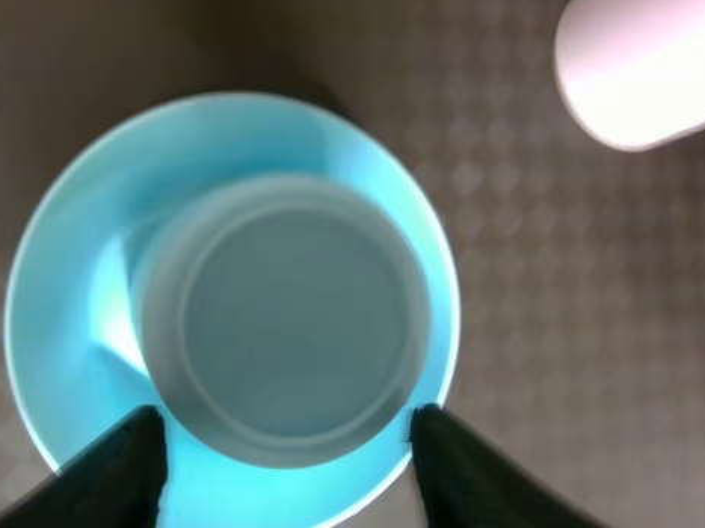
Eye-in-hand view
Comparing the small light-blue bowl seen at [64, 317] and the small pale-blue cup seen at [289, 325], the more distant object is the small light-blue bowl.
The width across the small pale-blue cup seen at [289, 325] works out to 4.8 cm.
distance from the small light-blue bowl seen at [64, 317] to the small pale-blue cup seen at [289, 325] is roughly 8.2 cm
